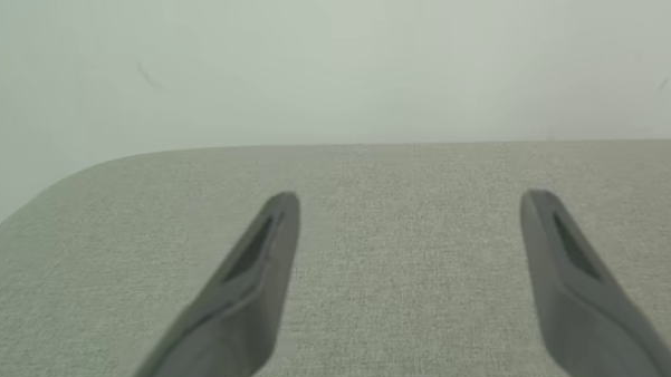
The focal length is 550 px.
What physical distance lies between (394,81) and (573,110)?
0.22 metres

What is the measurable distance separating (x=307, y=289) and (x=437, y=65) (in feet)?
1.30

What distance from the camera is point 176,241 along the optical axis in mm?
363

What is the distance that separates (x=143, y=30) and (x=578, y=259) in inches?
25.07

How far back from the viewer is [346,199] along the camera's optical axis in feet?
1.26

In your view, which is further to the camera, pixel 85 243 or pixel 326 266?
pixel 85 243

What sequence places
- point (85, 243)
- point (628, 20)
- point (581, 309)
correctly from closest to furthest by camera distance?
point (581, 309), point (85, 243), point (628, 20)

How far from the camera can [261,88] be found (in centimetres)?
65.2

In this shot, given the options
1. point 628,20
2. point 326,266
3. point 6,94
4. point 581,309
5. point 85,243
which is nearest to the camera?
point 581,309

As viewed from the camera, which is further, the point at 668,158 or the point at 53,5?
the point at 53,5

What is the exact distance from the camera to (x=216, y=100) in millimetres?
664

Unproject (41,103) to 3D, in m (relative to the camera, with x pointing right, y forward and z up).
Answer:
(-0.349, 0.689, 0.102)

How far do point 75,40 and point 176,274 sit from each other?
1.437 ft

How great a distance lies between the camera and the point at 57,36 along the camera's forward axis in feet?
2.13

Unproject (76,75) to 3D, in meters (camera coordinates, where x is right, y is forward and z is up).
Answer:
(-0.299, 0.668, 0.132)

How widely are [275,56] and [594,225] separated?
424mm

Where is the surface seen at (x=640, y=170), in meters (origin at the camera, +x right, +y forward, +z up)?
(0.232, 0.387, 0.014)

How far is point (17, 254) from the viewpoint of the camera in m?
0.39

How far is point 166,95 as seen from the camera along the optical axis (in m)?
0.67

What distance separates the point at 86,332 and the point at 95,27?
451 millimetres

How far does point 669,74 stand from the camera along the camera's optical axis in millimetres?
584

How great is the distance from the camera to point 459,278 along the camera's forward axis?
29.1 cm

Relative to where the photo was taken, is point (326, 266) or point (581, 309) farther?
point (326, 266)
